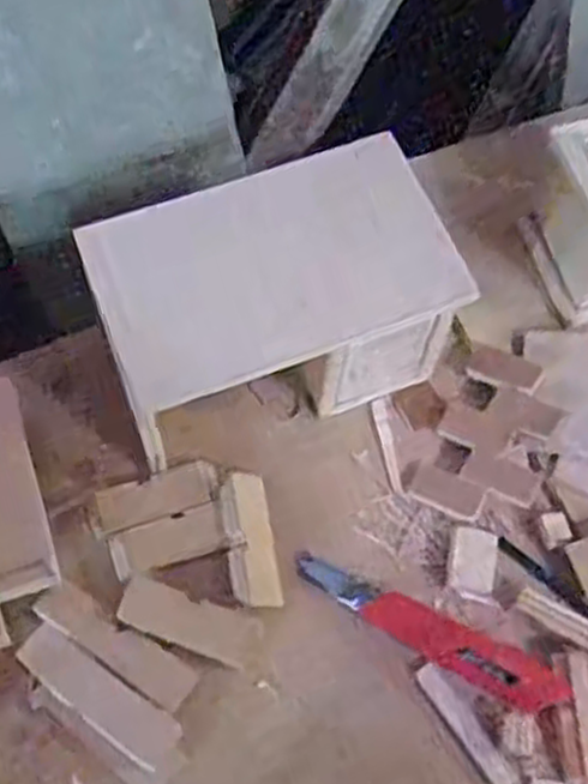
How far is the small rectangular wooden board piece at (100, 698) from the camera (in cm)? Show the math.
Edges: (22, 644), (178, 759)
True span ≈ 12.4 cm
Apparent span = √((178 - 22)² + (759 - 644)²) = 194 px
Focal length ≈ 930 px
Depth = focal length · true span / apparent span = 930 · 12.4 / 194 = 59.4 cm
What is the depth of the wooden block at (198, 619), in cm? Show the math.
Edges: (121, 597), (260, 647)
True span ≈ 9.6 cm
Apparent span = √((260 - 121)² + (647 - 597)²) = 148 px
Depth = focal length · true span / apparent span = 930 · 9.6 / 148 = 60.3 cm
